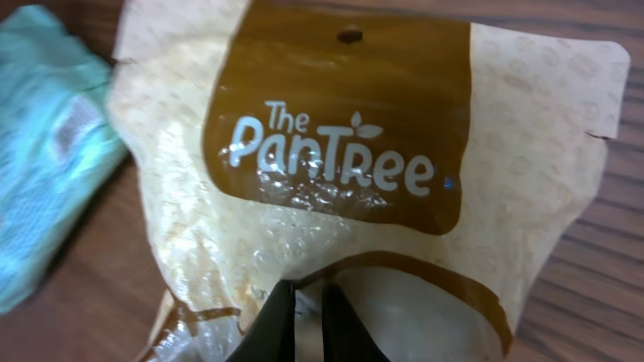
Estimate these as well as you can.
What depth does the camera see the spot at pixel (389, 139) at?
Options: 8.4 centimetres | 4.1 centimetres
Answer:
8.4 centimetres
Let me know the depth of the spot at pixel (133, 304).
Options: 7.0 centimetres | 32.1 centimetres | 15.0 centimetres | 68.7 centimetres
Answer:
15.0 centimetres
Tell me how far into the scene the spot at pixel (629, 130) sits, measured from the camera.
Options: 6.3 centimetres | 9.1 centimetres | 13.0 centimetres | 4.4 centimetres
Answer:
9.1 centimetres
